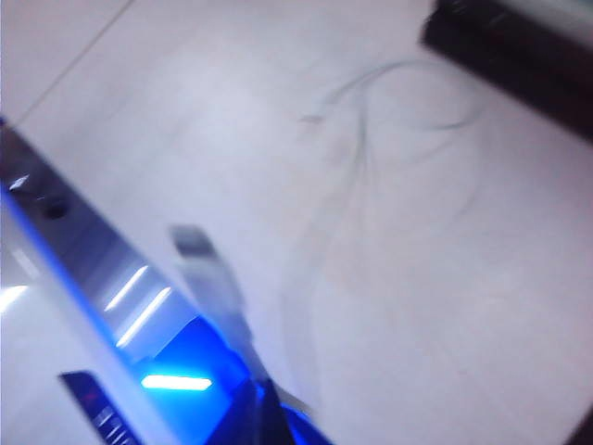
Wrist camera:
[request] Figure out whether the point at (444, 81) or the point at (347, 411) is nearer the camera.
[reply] When the point at (347, 411) and the point at (444, 81) are compared by distance to the camera, the closer is the point at (347, 411).
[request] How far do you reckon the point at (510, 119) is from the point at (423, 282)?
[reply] From the point at (510, 119) to the point at (423, 282) it is 0.162 m.
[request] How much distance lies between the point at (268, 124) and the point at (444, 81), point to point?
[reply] The actual distance between the point at (268, 124) and the point at (444, 81) is close to 0.171 m.
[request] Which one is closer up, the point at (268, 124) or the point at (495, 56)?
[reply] Comparing the point at (268, 124) with the point at (495, 56), the nearer to the camera is the point at (495, 56).
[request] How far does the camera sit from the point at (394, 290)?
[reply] The distance from the camera to the point at (394, 290) comes out to 0.352 m.
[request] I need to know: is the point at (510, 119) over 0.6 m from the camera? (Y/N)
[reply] N
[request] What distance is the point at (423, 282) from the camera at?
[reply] The estimated depth of the point at (423, 282) from the camera is 0.349 m.
